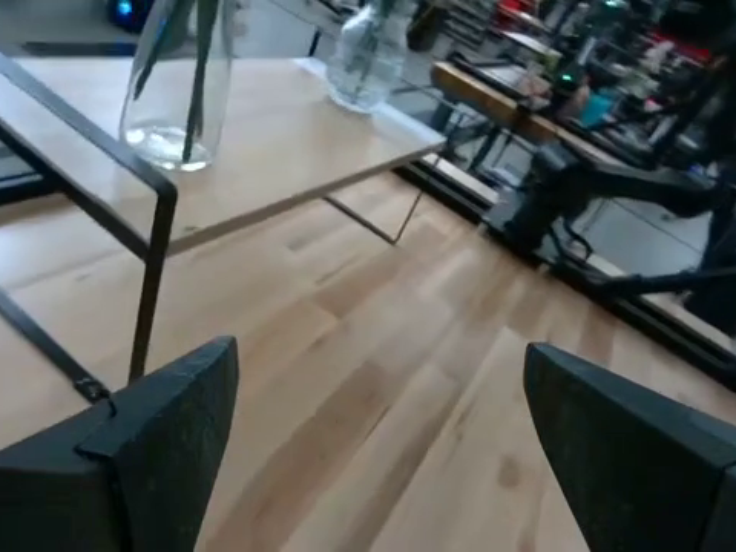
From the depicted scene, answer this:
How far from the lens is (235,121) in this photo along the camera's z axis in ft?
1.226

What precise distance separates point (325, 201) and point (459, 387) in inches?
11.96

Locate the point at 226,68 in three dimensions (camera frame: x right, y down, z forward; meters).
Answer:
(-0.082, -0.119, 0.282)

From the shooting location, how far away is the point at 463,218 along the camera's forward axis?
2.562 feet

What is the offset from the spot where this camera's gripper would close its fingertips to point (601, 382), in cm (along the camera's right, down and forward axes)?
(3.5, -0.2, -2.4)

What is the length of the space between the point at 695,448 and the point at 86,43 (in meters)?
3.394

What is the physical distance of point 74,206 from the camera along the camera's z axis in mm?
447

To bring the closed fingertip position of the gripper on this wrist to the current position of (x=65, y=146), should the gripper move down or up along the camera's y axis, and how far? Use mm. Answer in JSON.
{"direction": "up", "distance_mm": 92}

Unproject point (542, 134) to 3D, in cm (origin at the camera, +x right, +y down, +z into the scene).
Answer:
(57.8, -47.3, 168.5)

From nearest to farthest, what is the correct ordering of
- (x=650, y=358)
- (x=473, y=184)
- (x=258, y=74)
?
(x=258, y=74), (x=650, y=358), (x=473, y=184)

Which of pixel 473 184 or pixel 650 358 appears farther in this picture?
pixel 473 184

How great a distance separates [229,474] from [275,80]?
36.1 centimetres

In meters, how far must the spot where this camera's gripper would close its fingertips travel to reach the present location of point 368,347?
0.360

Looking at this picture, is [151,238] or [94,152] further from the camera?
[94,152]

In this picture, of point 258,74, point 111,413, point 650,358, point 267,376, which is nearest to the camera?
point 111,413

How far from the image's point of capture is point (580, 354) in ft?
1.983

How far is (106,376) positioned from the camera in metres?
0.333

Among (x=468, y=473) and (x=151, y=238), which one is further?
(x=468, y=473)

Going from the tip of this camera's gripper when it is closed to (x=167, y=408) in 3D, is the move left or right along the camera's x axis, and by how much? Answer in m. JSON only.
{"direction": "left", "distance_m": 0.034}

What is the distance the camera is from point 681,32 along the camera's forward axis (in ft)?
1.871

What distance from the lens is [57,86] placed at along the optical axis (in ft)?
1.011

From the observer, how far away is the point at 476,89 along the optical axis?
173.4cm

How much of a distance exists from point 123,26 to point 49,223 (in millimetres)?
3368

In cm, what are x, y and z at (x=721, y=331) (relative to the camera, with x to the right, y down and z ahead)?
(57.4, 9.1, 82.9)

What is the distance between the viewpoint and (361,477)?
35.5cm

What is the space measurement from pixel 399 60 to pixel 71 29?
3.131 metres

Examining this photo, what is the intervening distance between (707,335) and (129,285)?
82.8cm
